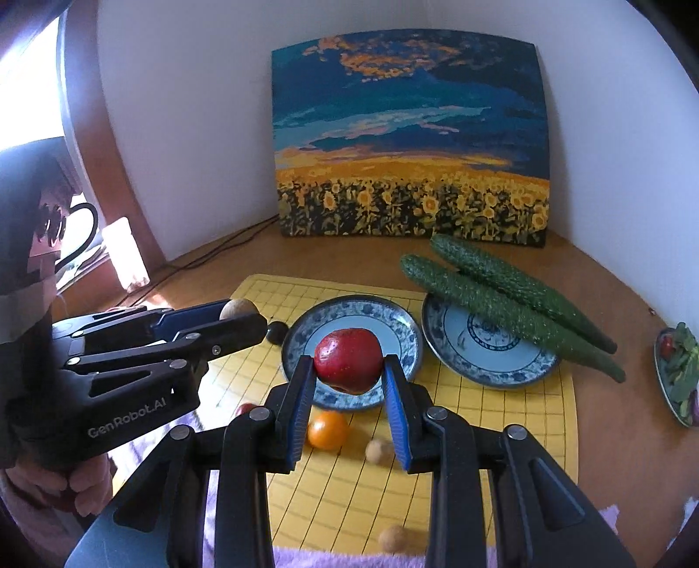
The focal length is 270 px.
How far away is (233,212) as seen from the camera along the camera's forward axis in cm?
52.8

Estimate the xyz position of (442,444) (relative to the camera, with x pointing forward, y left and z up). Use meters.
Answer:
(0.063, -0.026, -0.042)

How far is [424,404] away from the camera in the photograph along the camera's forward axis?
83 mm

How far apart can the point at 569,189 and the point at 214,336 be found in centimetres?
56.5

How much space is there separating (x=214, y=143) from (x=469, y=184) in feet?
1.579

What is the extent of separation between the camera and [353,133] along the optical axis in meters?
0.390

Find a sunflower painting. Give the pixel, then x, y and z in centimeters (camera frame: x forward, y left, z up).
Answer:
(411,144), at (37.6, -9.8, 23.7)

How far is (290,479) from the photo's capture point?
18.7 cm

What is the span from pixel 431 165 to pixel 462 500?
1.428 feet

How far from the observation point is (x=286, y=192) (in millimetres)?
460

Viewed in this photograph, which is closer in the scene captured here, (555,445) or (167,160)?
(555,445)

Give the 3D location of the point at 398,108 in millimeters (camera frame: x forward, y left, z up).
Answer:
(354, -77, 299)

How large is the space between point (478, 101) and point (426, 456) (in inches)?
18.56

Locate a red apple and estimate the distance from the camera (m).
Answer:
(348, 361), 0.106 m

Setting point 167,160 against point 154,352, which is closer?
point 154,352

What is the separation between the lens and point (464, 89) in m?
0.311

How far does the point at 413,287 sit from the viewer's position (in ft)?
1.152

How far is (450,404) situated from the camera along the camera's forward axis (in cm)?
22.2

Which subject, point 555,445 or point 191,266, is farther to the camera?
point 191,266
